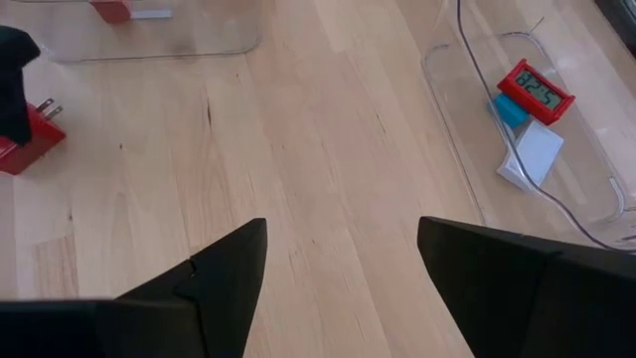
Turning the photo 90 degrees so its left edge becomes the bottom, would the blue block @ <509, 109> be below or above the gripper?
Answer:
above
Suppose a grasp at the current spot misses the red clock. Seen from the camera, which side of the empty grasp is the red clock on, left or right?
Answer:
right
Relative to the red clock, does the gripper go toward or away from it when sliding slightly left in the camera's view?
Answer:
away from
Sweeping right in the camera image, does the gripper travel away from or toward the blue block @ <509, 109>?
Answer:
toward
